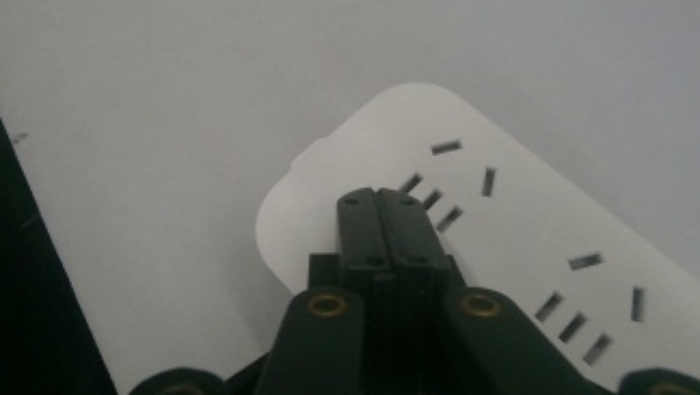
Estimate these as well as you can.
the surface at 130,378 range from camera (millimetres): 130
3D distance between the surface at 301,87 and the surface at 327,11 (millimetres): 35
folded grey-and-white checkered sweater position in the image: Can't see any folded grey-and-white checkered sweater.
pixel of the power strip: 515,225
